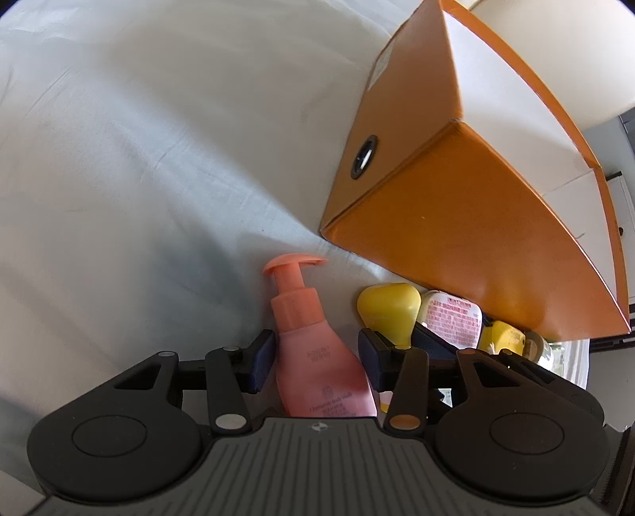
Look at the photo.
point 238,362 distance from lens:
9.8 cm
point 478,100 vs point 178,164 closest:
point 178,164
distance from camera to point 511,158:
26.9 cm
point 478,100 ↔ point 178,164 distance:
26.3 cm
